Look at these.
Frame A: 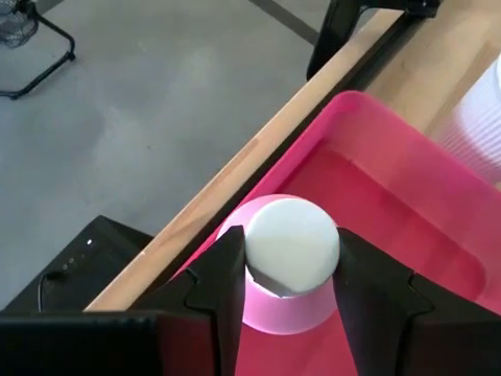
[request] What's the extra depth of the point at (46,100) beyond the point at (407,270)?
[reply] 119.0cm.
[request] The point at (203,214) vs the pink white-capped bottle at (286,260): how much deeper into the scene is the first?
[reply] 16.8cm.
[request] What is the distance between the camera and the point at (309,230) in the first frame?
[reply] 9.0cm.
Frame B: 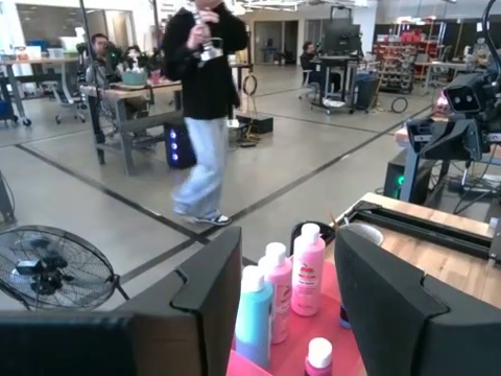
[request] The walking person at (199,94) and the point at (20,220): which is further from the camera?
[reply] The point at (20,220).
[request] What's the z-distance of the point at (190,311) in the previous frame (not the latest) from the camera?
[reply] 6.0cm.
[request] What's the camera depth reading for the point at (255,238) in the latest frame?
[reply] 241.5cm.
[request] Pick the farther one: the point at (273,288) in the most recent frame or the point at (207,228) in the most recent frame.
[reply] The point at (207,228) in the most recent frame.
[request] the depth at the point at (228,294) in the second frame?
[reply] 8.3cm.
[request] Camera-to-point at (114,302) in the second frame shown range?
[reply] 179.5cm.
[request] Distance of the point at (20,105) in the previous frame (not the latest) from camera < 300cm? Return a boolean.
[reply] True
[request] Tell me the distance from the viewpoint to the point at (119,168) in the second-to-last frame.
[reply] 118.8cm.
